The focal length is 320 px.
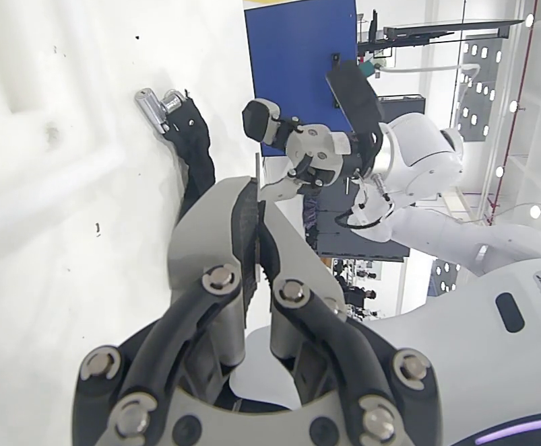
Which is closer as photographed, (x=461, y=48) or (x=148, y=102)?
(x=148, y=102)

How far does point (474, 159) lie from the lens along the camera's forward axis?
6695 mm

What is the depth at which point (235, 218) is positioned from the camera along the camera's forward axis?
11.1 cm

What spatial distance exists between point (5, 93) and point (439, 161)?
16.54 inches

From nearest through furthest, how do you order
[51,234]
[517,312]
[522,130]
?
[51,234] < [517,312] < [522,130]

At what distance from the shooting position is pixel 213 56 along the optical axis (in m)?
0.49

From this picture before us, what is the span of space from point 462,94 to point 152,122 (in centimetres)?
736.5

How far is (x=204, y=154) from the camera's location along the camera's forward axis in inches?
15.14

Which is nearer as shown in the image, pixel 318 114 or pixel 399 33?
pixel 318 114

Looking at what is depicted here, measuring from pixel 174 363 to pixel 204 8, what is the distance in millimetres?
520

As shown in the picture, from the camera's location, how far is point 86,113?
8.15 inches

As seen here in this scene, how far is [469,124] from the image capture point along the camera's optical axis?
6.36 metres

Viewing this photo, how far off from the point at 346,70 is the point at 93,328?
331 millimetres

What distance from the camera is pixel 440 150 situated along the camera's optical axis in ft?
1.31

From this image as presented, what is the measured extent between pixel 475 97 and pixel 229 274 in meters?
7.63

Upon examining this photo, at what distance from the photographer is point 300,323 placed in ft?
0.28

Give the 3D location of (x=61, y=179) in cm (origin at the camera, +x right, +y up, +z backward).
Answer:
(-12.9, 2.7, -19.0)

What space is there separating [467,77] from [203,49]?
7.20 m

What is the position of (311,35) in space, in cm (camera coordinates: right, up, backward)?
(10.6, 47.9, -79.7)

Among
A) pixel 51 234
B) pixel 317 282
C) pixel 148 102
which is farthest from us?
pixel 148 102

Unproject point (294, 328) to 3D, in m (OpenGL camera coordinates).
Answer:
(0.006, -0.027, -0.086)

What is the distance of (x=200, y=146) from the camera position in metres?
0.38

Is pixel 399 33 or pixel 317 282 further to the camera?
pixel 399 33
